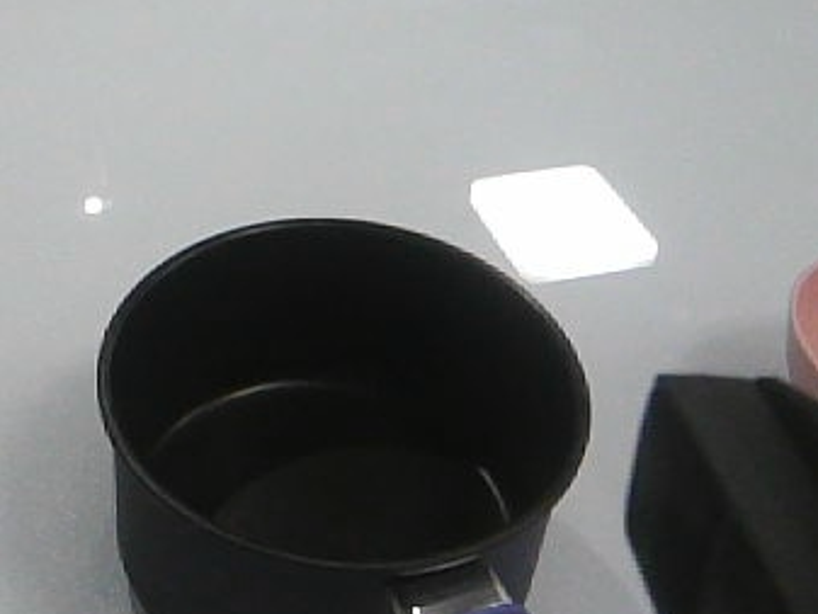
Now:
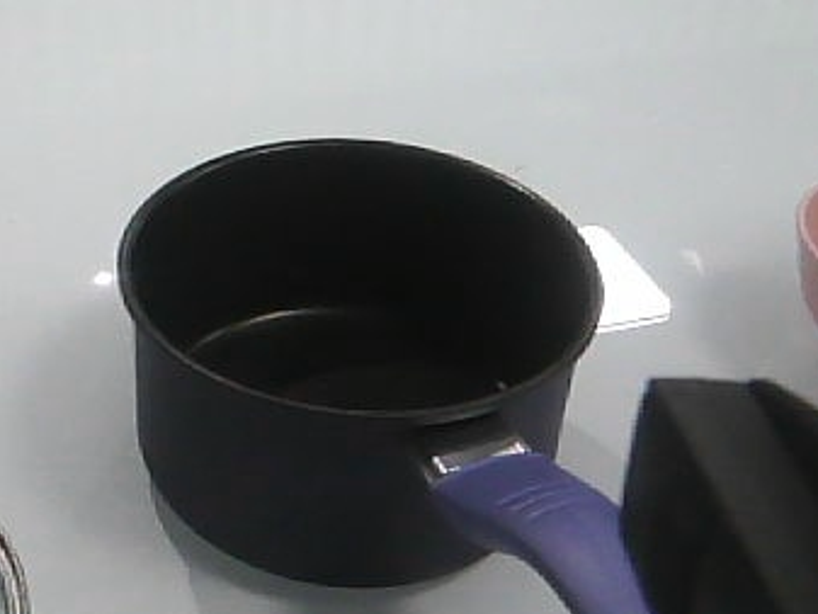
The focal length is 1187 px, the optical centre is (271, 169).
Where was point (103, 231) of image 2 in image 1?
[92, 275]
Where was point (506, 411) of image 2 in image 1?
[486, 560]
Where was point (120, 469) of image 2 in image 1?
[98, 561]
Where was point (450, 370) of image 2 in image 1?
[433, 451]
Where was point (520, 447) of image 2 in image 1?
[501, 598]
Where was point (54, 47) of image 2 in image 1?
[40, 55]
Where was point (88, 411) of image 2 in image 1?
[68, 492]
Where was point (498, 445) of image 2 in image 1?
[479, 595]
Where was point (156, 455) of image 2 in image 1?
[134, 568]
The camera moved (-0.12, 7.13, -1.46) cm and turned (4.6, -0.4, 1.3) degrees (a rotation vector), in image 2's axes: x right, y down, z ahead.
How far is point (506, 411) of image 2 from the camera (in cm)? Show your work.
In image 1: (486, 560)
Lens distortion: small
With the camera's turn undone = (486, 560) rotated by (-4.6, 0.4, -1.3) degrees = (511, 664)
Disparity in y = 664 − 411 = 253 px
Pixels from centre = 664 − 169 = 495 px
Depth = (focal length × move down − pixels from centre × move ahead) ÷ disparity = (1187 × 7.13 − 495 × (-1.46)) ÷ 253 = (8463.31 − (-722.7)) ÷ 253 = 9186.01 ÷ 253 = 36.3 cm
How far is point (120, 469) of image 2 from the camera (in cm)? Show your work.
In image 1: (98, 561)
Lens distortion: small
With the camera's turn undone = (98, 561) rotated by (-4.6, 0.4, -1.3) degrees = (112, 673)
Disparity in y = 673 − 469 = 204 px
Pixels from centre = 673 − 169 = 504 px
Depth = (focal length × move down − pixels from centre × move ahead) ÷ disparity = (1187 × 7.13 − 504 × (-1.46)) ÷ 204 = (8463.31 − (-735.84)) ÷ 204 = 9199.15 ÷ 204 = 45.1 cm
